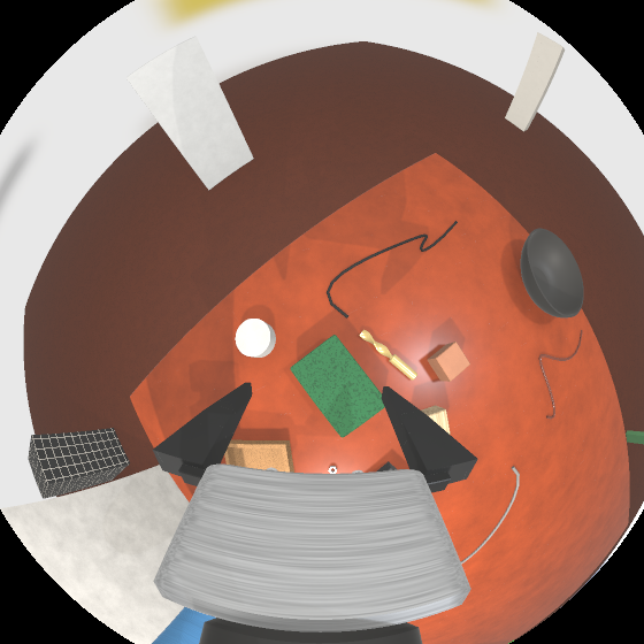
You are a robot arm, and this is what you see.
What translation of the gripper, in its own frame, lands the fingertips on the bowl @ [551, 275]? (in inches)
16.4 in to the right / 4.5 in up / 4.5 in forward.
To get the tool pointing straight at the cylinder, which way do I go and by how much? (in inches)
3.2 in to the left / 0.3 in up.
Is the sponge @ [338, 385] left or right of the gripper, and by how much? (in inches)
0.9 in to the right.
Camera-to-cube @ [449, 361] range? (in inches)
9.5 in.
